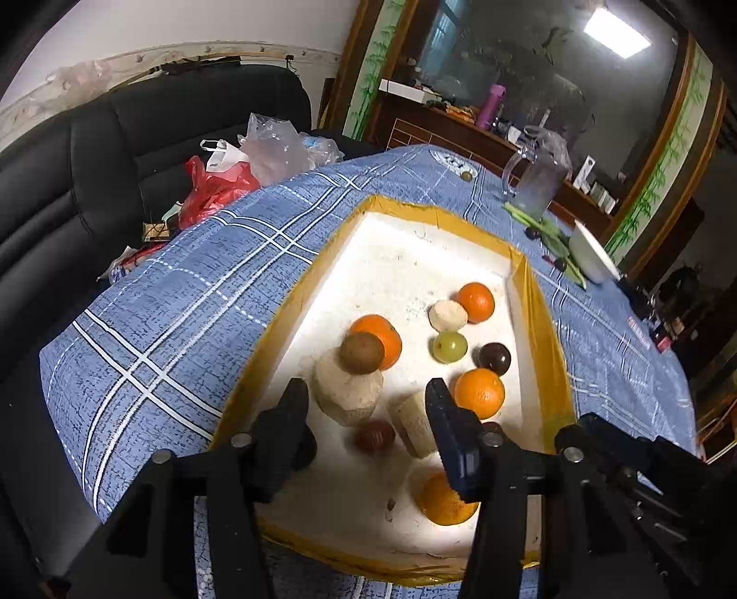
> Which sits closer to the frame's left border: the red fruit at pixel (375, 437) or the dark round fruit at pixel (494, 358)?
The red fruit.
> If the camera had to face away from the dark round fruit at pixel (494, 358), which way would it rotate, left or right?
Left.
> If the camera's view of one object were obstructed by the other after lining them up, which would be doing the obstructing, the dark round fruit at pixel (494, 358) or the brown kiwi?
The brown kiwi.
